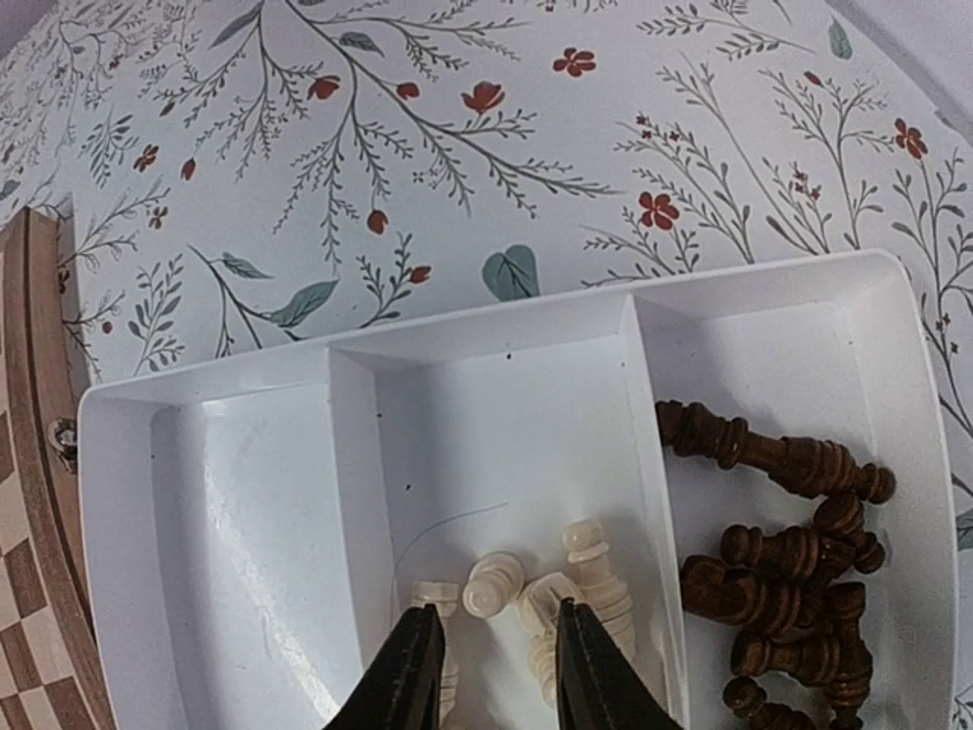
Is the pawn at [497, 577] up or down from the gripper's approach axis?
Down
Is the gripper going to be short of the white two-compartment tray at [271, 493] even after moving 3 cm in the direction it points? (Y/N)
Y
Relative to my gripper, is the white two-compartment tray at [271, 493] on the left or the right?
Left
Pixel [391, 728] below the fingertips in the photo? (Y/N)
Y
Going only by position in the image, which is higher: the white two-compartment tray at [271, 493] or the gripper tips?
The white two-compartment tray at [271, 493]
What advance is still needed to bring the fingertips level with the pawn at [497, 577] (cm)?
3.6 cm
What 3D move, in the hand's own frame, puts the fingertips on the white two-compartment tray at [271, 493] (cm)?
Left: 7.5 cm, down: 2.2 cm, forward: 6.6 cm
